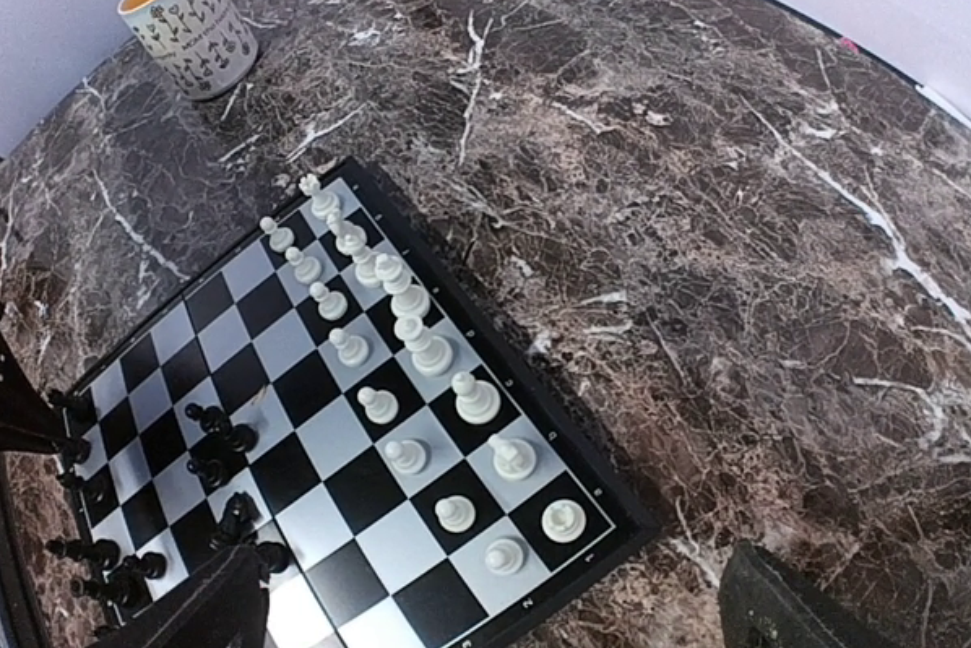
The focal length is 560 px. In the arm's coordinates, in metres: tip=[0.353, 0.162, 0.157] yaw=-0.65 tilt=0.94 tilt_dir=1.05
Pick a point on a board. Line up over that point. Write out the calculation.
Board: pixel (388, 604)
Going straight down, the gripper lands at: (553, 579)
Offset right in the picture ≈ -0.071 m
Offset up in the picture ≈ -0.012 m
Picture right, in the arm's axes = (cos(yaw), sin(yaw)) = (cos(-0.65), sin(-0.65)) = (0.796, -0.605)
Picture up, in the arm's axes = (-sin(yaw), cos(yaw)) = (0.605, 0.796)
Move = offset right × picture right + offset up × picture up = -0.071 × (0.796, -0.605) + (-0.012) × (0.605, 0.796) = (-0.064, 0.033) m
Target = tip + move = (0.353, 0.162) + (-0.064, 0.033) = (0.289, 0.195) m
Distance to move = √((-0.064)² + 0.033²) = 0.072 m
Lined up before moving (within 0.02 m)? 0.072 ≥ 0.02, so no
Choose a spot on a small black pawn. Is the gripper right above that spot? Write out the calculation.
Small black pawn: pixel (211, 473)
Going straight down, the gripper lands at: (553, 579)
Offset right in the picture ≈ -0.167 m
Offset up in the picture ≈ 0.044 m
Picture right, in the arm's axes = (cos(yaw), sin(yaw)) = (cos(-0.65), sin(-0.65)) = (0.796, -0.605)
Picture up, in the arm's axes = (-sin(yaw), cos(yaw)) = (0.605, 0.796)
Move = offset right × picture right + offset up × picture up = -0.167 × (0.796, -0.605) + 0.044 × (0.605, 0.796) = (-0.106, 0.136) m
Target = tip + move = (0.353, 0.162) + (-0.106, 0.136) = (0.247, 0.298) m
Distance to move = √((-0.106)² + 0.136²) = 0.172 m
Lined up (within 0.02 m)? 0.172 ≥ 0.02, so no
